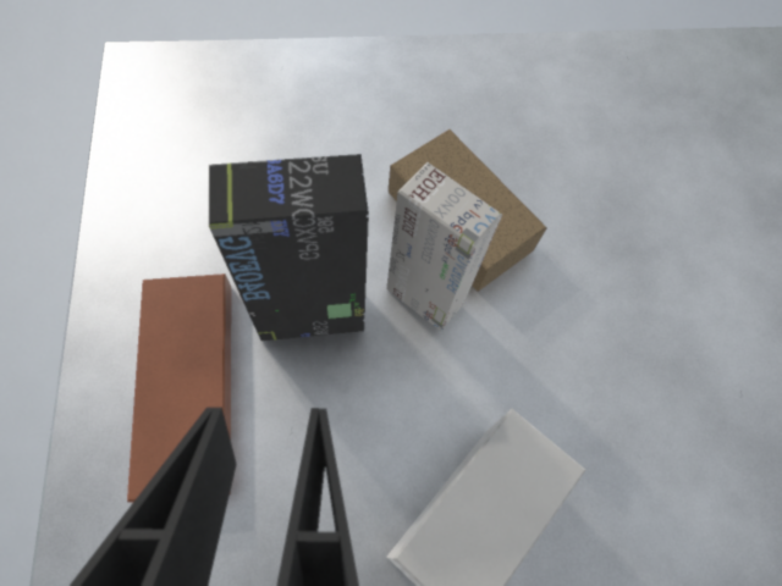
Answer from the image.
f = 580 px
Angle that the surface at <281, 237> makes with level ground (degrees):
90
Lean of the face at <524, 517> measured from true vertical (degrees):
90
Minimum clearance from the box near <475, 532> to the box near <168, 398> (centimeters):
6.6
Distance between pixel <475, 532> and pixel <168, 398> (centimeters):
13.0
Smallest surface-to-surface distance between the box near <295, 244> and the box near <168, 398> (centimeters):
1.3
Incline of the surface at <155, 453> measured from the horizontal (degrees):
0
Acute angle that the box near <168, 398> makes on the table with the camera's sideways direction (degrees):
84
